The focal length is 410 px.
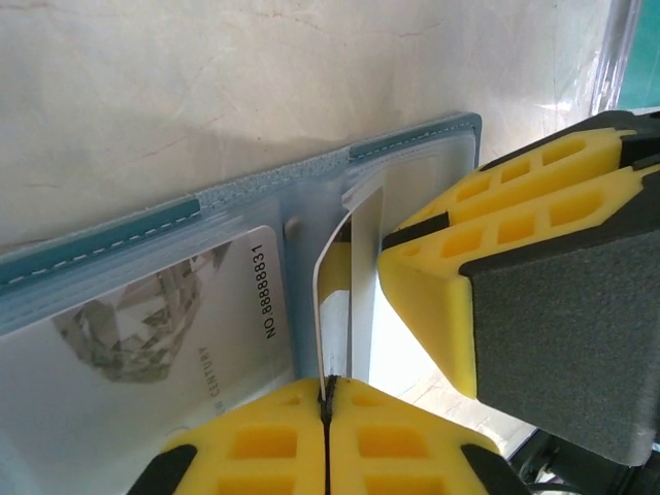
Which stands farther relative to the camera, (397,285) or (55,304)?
(397,285)

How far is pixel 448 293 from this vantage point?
0.08m

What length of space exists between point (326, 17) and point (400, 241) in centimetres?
6.0

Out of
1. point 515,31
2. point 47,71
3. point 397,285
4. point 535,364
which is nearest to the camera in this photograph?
point 47,71

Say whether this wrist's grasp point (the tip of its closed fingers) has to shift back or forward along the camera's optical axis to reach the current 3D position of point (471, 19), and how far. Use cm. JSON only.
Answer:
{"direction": "forward", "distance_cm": 2.7}

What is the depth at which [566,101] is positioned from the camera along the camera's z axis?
18.2cm

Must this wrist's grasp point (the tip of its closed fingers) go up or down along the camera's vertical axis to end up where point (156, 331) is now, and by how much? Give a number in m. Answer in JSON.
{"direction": "up", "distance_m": 0.020}

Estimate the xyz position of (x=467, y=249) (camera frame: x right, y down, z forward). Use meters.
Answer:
(0.034, 0.000, 0.096)

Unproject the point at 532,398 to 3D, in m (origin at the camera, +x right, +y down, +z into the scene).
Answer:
(0.045, 0.032, 0.086)

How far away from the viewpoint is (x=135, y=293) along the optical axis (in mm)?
69

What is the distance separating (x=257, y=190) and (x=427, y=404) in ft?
0.52

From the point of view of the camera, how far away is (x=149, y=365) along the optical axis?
0.247 ft

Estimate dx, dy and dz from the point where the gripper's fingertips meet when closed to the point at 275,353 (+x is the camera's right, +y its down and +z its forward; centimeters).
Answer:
(-1.2, -1.0, 0.5)

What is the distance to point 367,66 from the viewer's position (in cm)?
10.0

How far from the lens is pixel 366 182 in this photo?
0.11 metres

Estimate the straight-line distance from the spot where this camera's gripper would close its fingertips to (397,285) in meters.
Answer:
0.03

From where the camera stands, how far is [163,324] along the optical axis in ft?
0.24

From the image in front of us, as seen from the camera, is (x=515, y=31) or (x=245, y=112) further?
(x=515, y=31)

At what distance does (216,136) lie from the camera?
0.265 feet

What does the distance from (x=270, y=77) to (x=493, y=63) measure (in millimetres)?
88

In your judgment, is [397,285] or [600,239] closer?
[600,239]

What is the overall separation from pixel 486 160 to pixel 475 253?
8.3 centimetres

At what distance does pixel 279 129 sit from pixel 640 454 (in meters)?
0.10

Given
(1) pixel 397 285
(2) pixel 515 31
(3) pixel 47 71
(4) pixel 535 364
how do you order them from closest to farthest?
(3) pixel 47 71, (4) pixel 535 364, (1) pixel 397 285, (2) pixel 515 31

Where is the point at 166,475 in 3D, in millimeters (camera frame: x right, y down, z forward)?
(-21, 31, 55)

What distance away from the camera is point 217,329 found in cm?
8.3

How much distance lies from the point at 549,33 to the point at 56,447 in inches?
7.58
